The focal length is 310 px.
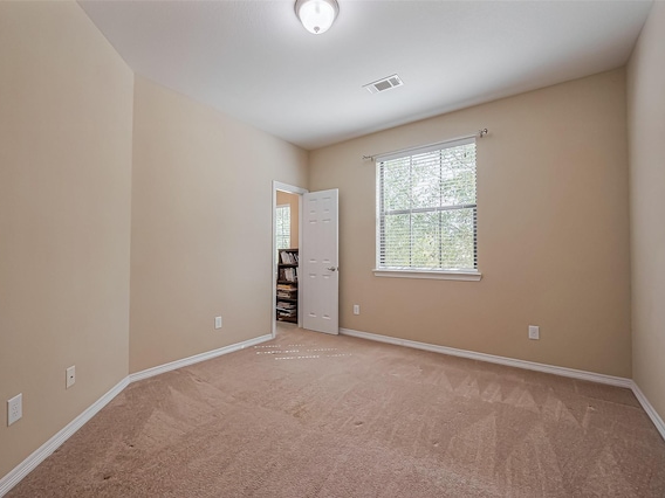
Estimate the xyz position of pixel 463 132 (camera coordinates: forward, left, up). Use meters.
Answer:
(3.45, -1.40, 1.25)

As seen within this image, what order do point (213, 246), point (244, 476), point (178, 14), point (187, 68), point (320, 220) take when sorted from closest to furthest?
point (244, 476) < point (178, 14) < point (187, 68) < point (213, 246) < point (320, 220)

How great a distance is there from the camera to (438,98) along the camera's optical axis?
3225 mm

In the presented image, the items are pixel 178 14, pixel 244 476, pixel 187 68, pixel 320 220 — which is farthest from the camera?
pixel 320 220

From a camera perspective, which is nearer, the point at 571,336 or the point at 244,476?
the point at 244,476

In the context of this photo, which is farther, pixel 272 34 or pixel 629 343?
pixel 629 343

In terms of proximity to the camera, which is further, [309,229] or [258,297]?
[309,229]

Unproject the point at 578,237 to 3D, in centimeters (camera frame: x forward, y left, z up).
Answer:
(285, -215, 10)

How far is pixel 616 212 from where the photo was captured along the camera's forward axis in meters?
2.72

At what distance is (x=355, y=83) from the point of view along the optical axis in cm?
291

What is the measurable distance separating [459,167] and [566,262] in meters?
1.37

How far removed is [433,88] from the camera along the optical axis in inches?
119

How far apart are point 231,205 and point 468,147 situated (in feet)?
8.81

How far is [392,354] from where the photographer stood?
3.45m

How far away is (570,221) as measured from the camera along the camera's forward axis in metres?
2.89

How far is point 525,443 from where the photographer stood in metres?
1.86

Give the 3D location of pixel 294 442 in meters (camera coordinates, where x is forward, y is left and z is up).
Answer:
(1.81, 0.22, -1.12)

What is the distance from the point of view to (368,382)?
2701mm

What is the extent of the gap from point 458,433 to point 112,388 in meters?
2.46

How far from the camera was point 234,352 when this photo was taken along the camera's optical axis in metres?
3.46

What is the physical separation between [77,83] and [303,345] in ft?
10.3

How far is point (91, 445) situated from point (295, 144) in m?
3.88

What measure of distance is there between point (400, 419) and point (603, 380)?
1931 millimetres
